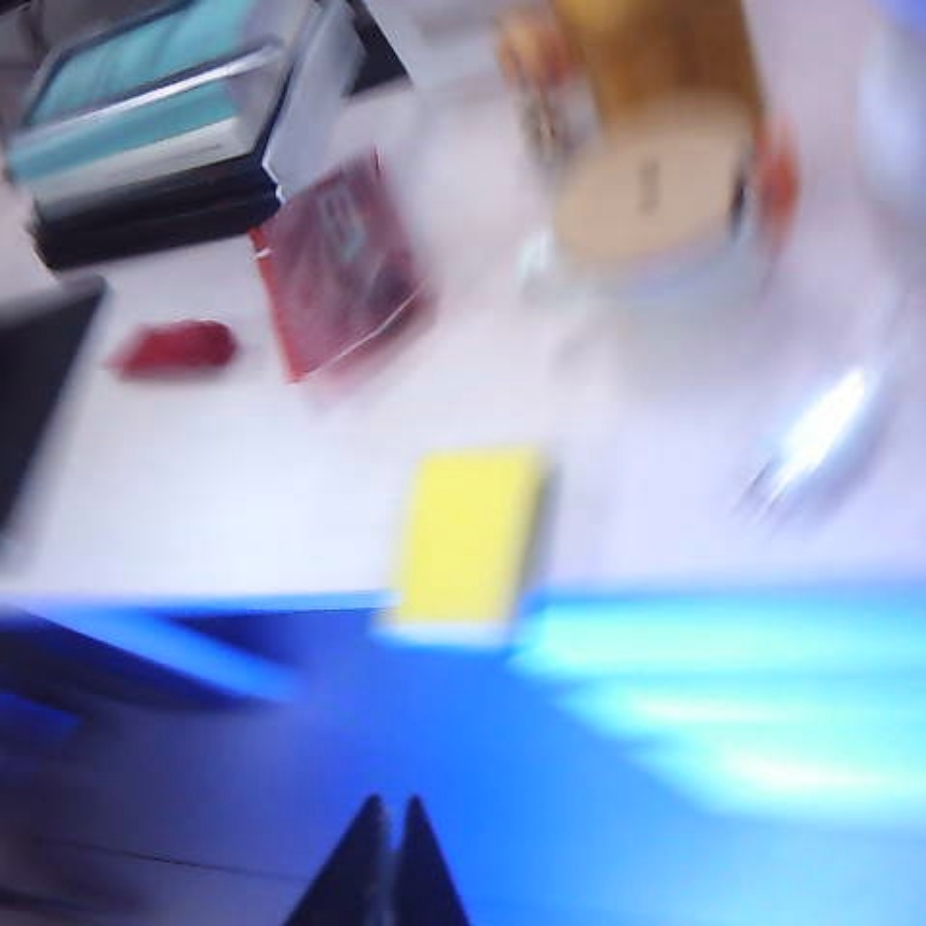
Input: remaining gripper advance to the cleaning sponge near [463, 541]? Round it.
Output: 29 cm along the approach axis.
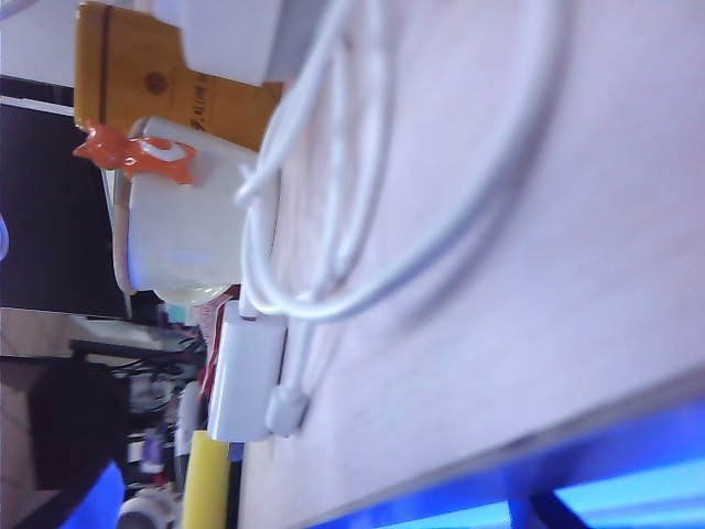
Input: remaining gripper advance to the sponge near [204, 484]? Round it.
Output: 13 cm along the approach axis.
